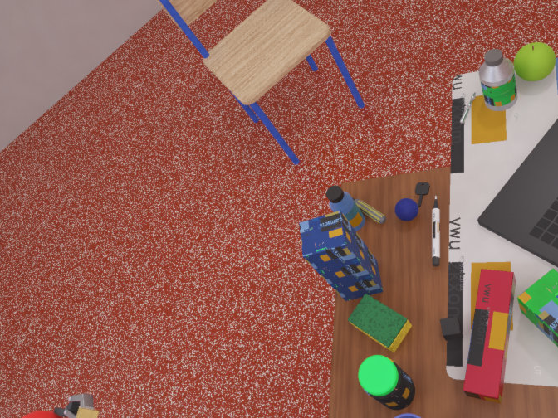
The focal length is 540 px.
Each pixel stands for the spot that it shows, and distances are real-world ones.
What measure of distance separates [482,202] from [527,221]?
87 millimetres

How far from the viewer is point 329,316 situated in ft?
6.505

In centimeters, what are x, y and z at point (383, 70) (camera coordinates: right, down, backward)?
(47.0, -62.3, -244.4)

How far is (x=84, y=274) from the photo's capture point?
265.8 centimetres

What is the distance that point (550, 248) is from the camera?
2.846 ft

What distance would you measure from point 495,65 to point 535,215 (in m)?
0.273

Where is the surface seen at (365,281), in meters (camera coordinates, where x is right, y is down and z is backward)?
(0.148, 0.124, -0.926)

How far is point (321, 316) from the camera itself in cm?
199.6

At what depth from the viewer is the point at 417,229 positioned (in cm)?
99.8

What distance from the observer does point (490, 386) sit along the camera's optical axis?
78.3 cm

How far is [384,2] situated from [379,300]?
2085mm

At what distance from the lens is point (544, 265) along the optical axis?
0.871 m

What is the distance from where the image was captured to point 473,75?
1.107 metres

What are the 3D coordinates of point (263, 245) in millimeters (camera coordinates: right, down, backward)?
(-64, 155, -2265)

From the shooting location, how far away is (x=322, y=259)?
0.846m

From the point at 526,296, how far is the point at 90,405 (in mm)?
614
